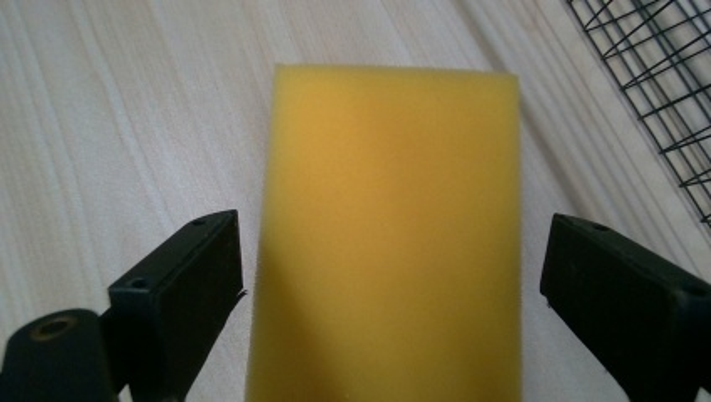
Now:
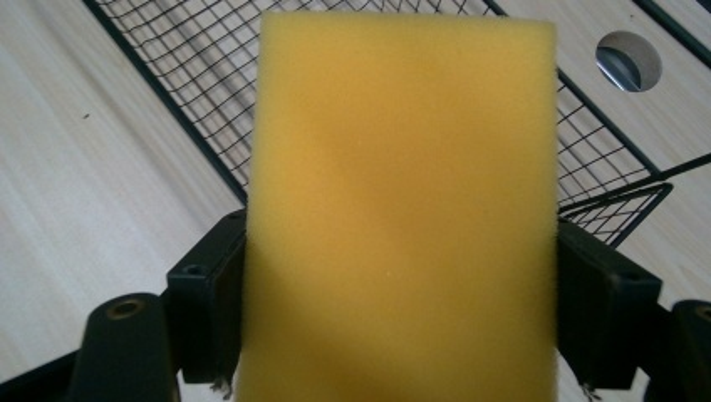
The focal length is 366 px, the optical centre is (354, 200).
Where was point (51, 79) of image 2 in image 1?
[418, 22]
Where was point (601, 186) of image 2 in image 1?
out of view
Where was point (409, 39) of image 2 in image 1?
moved
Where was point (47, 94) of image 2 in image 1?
[411, 46]
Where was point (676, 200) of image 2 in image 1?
out of view
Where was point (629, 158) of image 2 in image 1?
out of view
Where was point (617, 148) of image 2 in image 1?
out of view
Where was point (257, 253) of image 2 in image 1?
moved
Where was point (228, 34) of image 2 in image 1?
out of view
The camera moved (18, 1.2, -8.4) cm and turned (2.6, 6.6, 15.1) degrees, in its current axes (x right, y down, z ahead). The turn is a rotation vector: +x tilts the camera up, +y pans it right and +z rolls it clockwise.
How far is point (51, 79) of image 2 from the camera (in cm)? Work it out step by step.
Same point in image 1: (418, 22)
Lens distortion: small
With the camera's turn undone = (418, 22) rotated by (-2.6, -6.6, -15.1) degrees = (330, 38)
Disparity in x = 330 - 51 = 279 px
Pixels from centre = 330 - 354 = -24 px
Depth = (focal length * move right - pixels from centre * move ahead) / disparity = (366 * 18 - (-24) * (-8.4)) / 279 = (6588 - 201.6) / 279 = 6386.4 / 279 = 22.9 cm
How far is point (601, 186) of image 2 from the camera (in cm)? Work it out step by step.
Same point in image 1: out of view, so can't triangulate
Estimated depth ~ 23.5 cm
